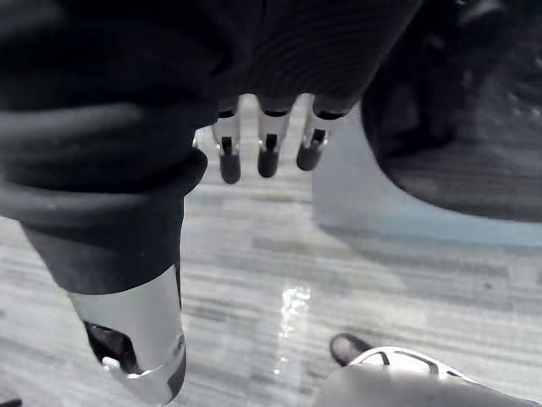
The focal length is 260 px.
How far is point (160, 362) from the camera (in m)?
0.08
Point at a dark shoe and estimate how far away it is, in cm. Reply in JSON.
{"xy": [347, 347], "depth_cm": 50.4}
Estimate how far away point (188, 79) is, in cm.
4.7
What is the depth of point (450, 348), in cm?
48.3
